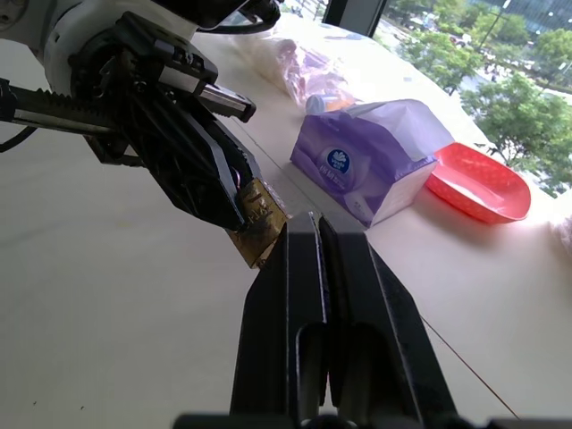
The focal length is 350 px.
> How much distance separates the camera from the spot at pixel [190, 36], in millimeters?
154 mm.
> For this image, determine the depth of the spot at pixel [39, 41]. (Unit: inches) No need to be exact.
6 in.
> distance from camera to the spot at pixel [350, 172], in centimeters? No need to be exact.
38 cm.
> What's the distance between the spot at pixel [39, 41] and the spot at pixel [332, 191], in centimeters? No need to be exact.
31 cm.
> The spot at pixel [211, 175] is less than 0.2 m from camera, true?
Yep.
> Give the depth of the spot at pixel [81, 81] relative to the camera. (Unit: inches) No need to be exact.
5 in.
